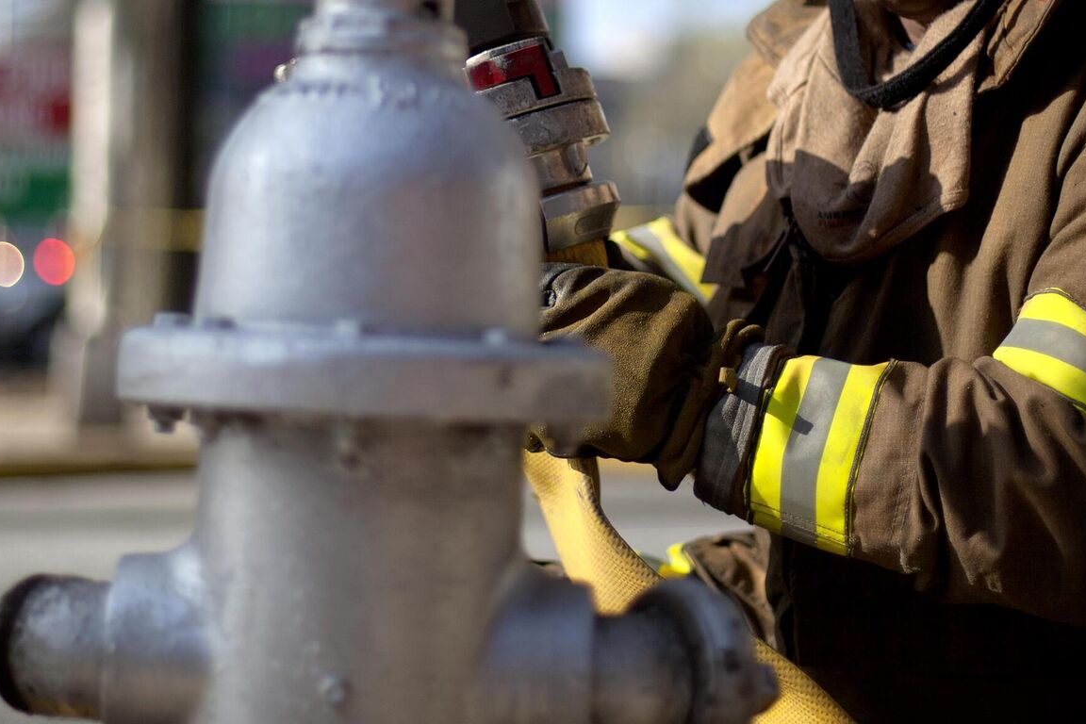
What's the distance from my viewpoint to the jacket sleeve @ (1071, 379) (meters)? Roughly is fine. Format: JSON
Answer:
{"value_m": 1.6}
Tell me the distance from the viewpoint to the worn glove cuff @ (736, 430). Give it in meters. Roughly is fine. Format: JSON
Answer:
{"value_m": 1.7}
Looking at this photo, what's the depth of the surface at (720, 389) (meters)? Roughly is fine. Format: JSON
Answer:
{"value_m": 1.7}
